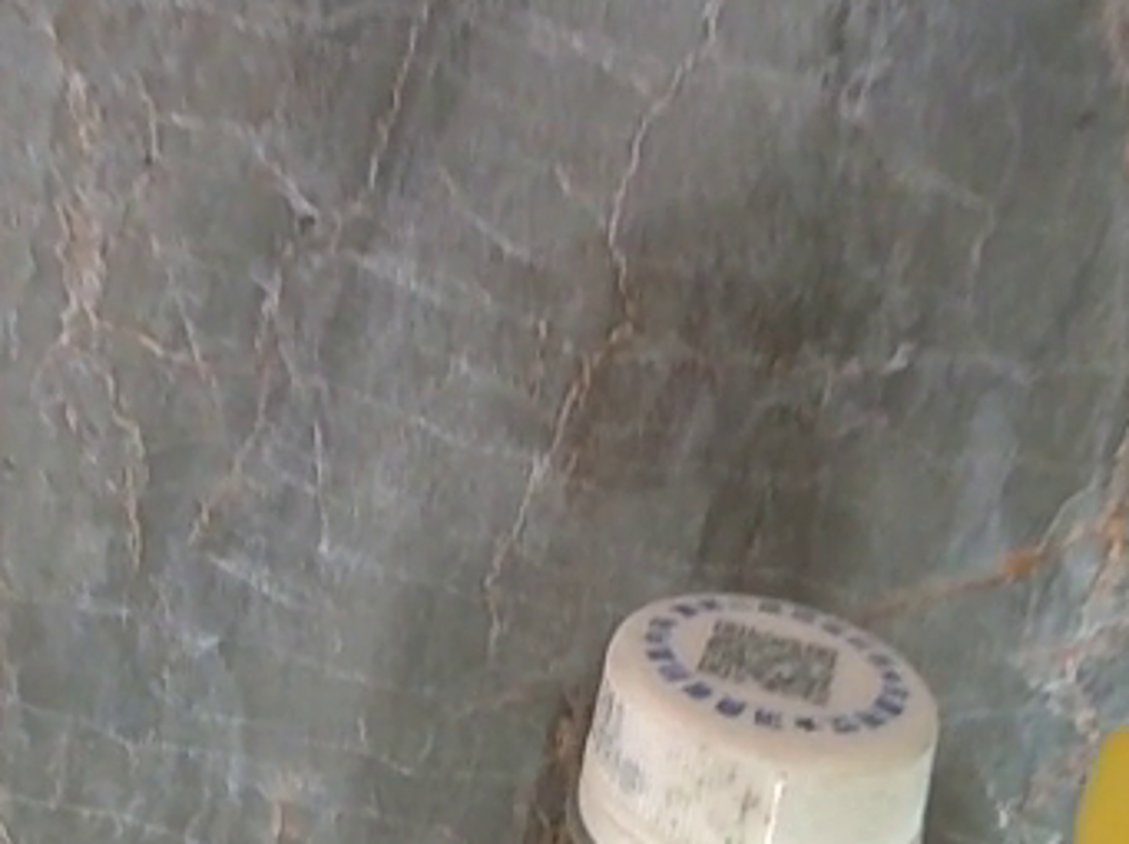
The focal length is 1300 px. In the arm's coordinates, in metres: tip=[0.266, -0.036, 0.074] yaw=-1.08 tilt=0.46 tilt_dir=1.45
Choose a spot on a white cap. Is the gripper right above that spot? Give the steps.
White cap: pixel (759, 756)
Spot straight below the gripper: (606, 608)
Error right in the picture ≈ 0.017 m
Error up in the picture ≈ -0.004 m
Picture right, in the arm's axes = (cos(yaw), sin(yaw)) = (cos(-1.08), sin(-1.08)) = (0.471, -0.882)
Picture up, in the arm's axes = (-sin(yaw), cos(yaw)) = (0.882, 0.471)
Move = error right × picture right + error up × picture up = 0.017 × (0.471, -0.882) + (-0.004) × (0.882, 0.471) = (0.004, -0.017) m
Target = tip + move = (0.266, -0.036) + (0.004, -0.017) = (0.270, -0.053) m
Length of the move = √(0.004² + (-0.017)²) = 0.017 m
Lined up (within 0.02 m)? 0.017 < 0.02, so yes
